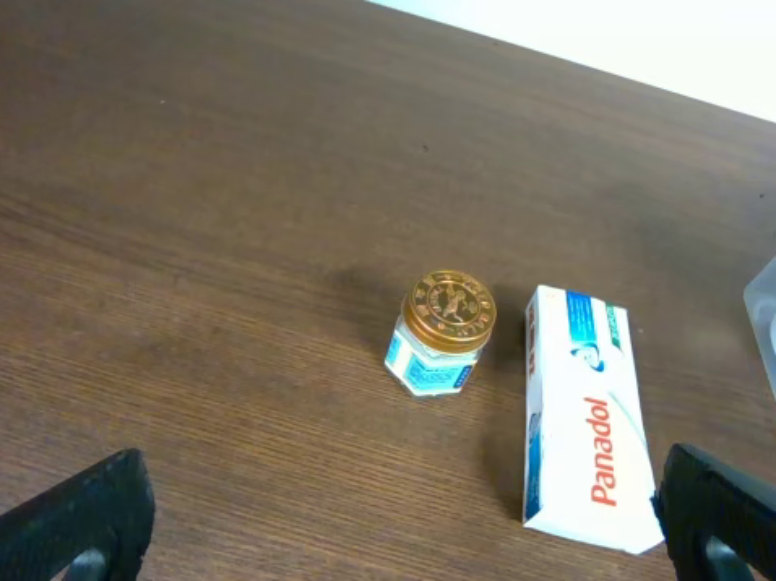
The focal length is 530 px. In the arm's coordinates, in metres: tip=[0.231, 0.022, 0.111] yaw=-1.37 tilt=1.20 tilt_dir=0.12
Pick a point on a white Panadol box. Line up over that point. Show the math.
White Panadol box: at (588, 461)
Going straight down, the gripper lands: below the image
Error right in the image ≈ 0.097 m
Error up in the image ≈ 0.054 m
Image right, in the arm's axes = (cos(yaw), sin(yaw)) = (cos(-1.37), sin(-1.37)) = (0.199, -0.980)
Image up, in the arm's axes = (-sin(yaw), cos(yaw)) = (0.980, 0.199)
Move = error right × image right + error up × image up = 0.097 × (0.199, -0.980) + 0.054 × (0.980, 0.199) = (0.072, -0.084) m
New position = tip + move = (0.231, 0.022) + (0.072, -0.084) = (0.303, -0.062) m
Distance to move = √(0.072² + (-0.084)²) = 0.111 m
Already lined up (within 0.02 m)? 0.111 ≥ 0.02, so no
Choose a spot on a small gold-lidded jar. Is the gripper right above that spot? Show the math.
Small gold-lidded jar: at (447, 320)
Going straight down, the gripper lands: below the image
Error right in the image ≈ 0.032 m
Error up in the image ≈ 0.098 m
Image right, in the arm's axes = (cos(yaw), sin(yaw)) = (cos(-1.37), sin(-1.37)) = (0.199, -0.980)
Image up, in the arm's axes = (-sin(yaw), cos(yaw)) = (0.980, 0.199)
Move = error right × image right + error up × image up = 0.032 × (0.199, -0.980) + 0.098 × (0.980, 0.199) = (0.102, -0.012) m
New position = tip + move = (0.231, 0.022) + (0.102, -0.012) = (0.333, 0.010) m
Distance to move = √(0.102² + (-0.012)²) = 0.103 m
Lined up (within 0.02 m)? 0.103 ≥ 0.02, so no
